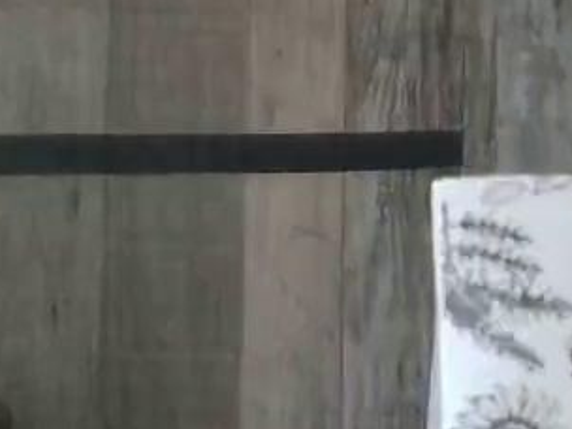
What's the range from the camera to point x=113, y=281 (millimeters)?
530

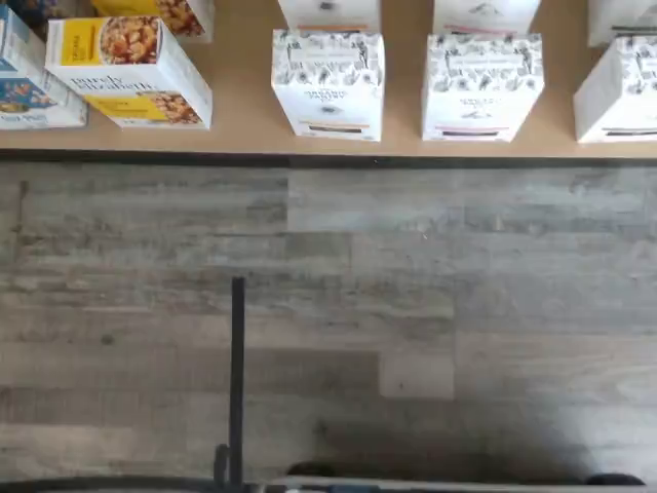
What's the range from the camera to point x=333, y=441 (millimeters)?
879

